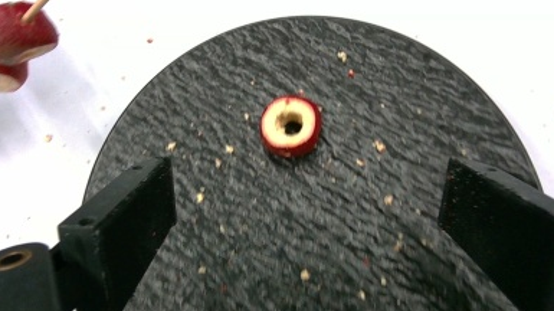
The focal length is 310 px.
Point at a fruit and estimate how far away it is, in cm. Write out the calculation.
Location: (13, 42)
Opposite edges: (7, 3), (21, 61)
Apparent size = sqrt((21 - 7)**2 + (61 - 3)**2) = 60 px
Real size ~ 2.4 cm
Distance = focal length * real size / apparent size = 310 * 2.4 / 60 = 12.4 cm
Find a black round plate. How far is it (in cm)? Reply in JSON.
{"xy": [291, 216], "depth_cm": 15.3}
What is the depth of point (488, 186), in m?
0.077
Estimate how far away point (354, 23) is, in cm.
16.4
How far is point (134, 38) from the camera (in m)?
0.218
